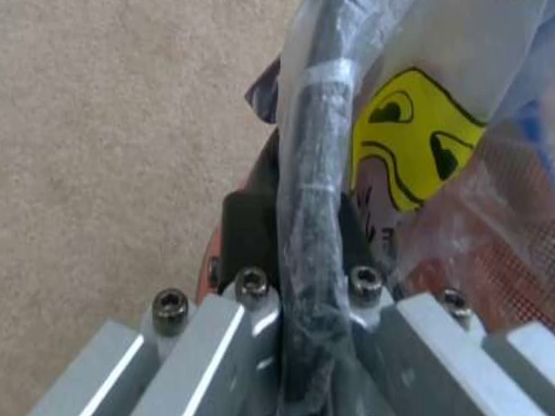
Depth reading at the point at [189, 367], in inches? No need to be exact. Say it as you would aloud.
three inches
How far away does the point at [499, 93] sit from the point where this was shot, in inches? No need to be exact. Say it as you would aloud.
six inches
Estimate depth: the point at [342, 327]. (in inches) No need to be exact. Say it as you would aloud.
three inches
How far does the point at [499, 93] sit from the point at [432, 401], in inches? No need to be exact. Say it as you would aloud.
five inches
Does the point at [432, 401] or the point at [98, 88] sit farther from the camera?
the point at [98, 88]
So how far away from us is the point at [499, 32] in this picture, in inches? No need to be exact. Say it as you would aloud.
six inches
